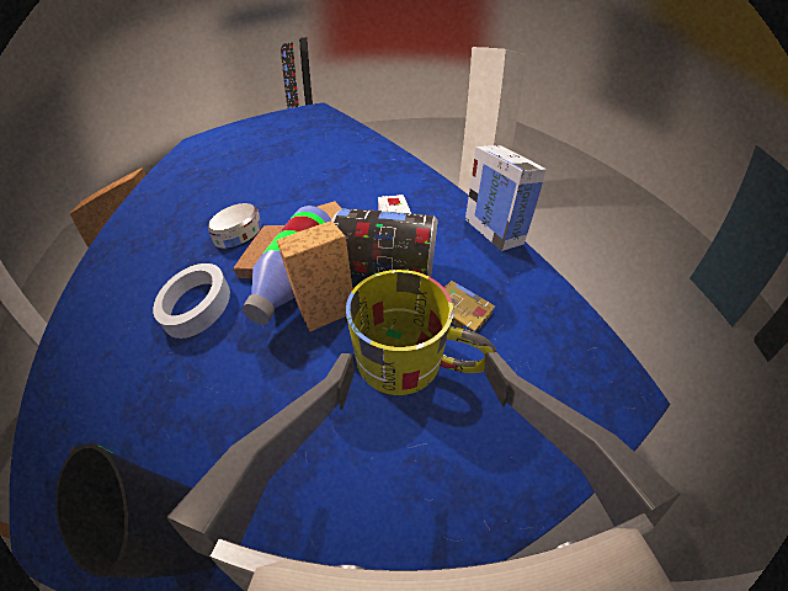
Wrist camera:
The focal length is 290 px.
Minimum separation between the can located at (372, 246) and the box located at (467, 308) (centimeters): 1.5
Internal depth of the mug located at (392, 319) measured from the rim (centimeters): 6.8
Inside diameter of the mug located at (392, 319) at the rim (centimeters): 7.2
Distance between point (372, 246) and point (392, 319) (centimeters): 7.3
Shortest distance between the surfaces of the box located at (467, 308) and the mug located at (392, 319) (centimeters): 2.6
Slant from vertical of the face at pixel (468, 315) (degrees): 90
